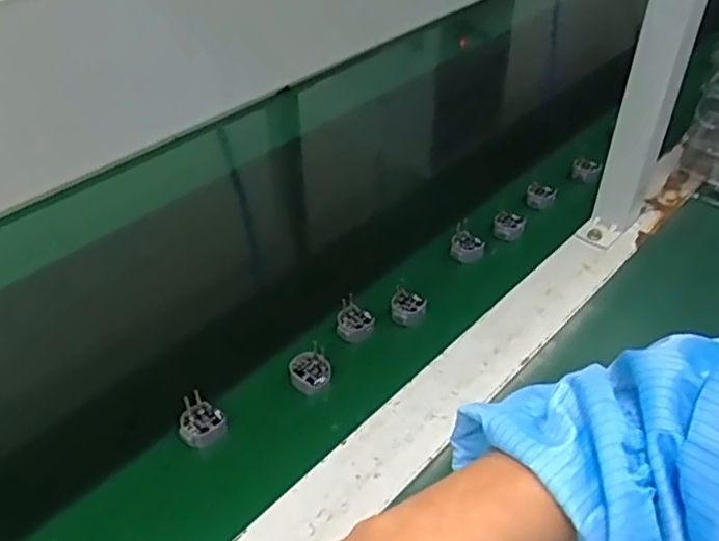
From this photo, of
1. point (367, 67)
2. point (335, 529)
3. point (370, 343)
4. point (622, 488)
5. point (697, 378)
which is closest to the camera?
point (622, 488)

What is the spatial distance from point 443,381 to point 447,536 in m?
0.19

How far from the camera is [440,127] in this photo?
4.271ft

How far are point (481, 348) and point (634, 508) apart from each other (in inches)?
7.91

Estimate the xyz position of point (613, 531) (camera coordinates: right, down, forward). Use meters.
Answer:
(0.109, 0.111, 0.297)

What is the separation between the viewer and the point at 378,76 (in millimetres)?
1144

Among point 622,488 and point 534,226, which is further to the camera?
point 534,226

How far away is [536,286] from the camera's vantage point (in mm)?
535

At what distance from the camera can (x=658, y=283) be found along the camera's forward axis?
0.57 meters

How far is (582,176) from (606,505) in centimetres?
41.8

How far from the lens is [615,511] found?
29.8 centimetres

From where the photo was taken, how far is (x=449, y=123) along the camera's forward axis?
128.6 cm

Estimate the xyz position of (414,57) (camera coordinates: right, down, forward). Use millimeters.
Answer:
(85, -330, 1076)

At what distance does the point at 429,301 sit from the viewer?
53.9 cm

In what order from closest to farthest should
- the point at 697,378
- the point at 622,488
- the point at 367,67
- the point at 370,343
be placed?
the point at 622,488 < the point at 697,378 < the point at 370,343 < the point at 367,67

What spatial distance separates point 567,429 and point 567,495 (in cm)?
3.4

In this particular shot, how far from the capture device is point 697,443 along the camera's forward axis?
312mm

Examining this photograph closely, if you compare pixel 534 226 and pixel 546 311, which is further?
pixel 534 226

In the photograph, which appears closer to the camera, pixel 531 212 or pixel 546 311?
pixel 546 311

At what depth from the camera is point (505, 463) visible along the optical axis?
12.49 inches

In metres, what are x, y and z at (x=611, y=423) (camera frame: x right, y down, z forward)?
(0.115, 0.070, 0.317)

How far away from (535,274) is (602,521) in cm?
26.4

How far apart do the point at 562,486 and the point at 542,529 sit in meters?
0.02
